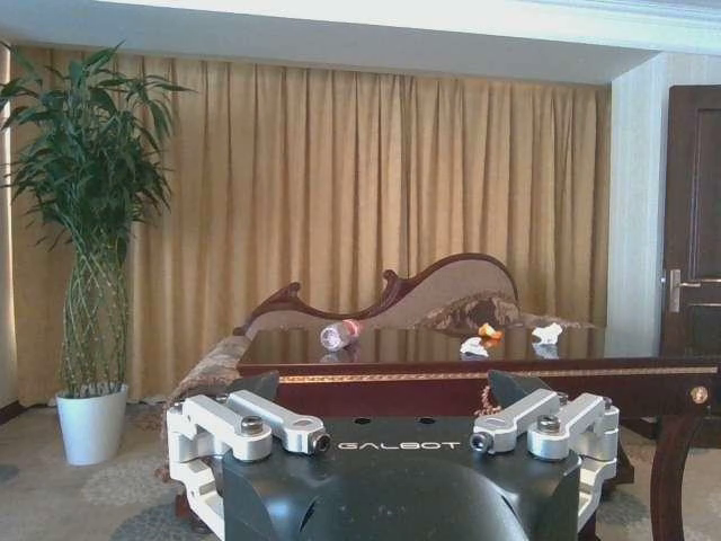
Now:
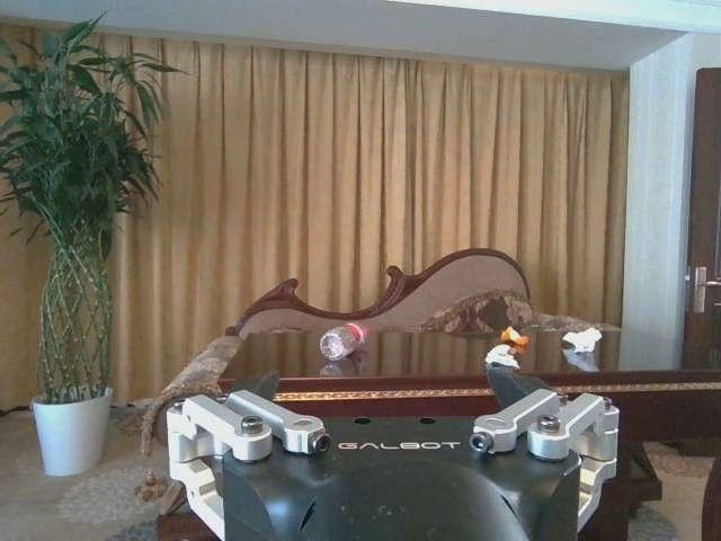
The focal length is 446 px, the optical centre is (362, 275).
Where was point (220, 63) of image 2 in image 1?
[226, 81]
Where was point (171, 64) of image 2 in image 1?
[181, 83]
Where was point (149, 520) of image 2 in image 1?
[166, 503]
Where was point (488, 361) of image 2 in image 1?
[462, 351]
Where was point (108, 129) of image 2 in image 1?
[125, 145]
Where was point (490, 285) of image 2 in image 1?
[480, 288]
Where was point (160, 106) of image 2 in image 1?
[171, 122]
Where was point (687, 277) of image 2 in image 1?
[663, 280]
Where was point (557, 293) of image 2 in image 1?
[545, 295]
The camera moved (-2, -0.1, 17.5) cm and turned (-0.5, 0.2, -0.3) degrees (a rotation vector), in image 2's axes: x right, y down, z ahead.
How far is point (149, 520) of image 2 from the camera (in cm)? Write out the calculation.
Same point in image 1: (166, 503)
Lens distortion: small
Corrected for the turn = (166, 503) rotated by (0.5, -0.2, 0.3) degrees = (164, 497)
Disparity in y = 497 - 520 = -23 px
Pixels from centre = 497 - 275 = 222 px
Depth = (focal length * move down - pixels from centre * move ahead) / disparity = (446 * (-0.1) - 222 * 17.5) / (-23) = (-44.6 - 3885) / (-23) = -3929.6 / (-23) = 170.9 cm
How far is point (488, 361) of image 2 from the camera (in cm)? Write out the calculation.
Same point in image 1: (462, 351)
Lens distortion: small
Corrected for the turn = (462, 351) rotated by (0.5, -0.2, 0.3) degrees = (460, 347)
Disparity in x = 460 - 488 = -28 px
Pixels from centre = 460 - 362 = 98 px
Depth = (focal length * move right - pixels from centre * move ahead) / disparity = (446 * (-2) - 98 * 17.5) / (-28) = (-892 - 1715) / (-28) = -2607 / (-28) = 93.1 cm
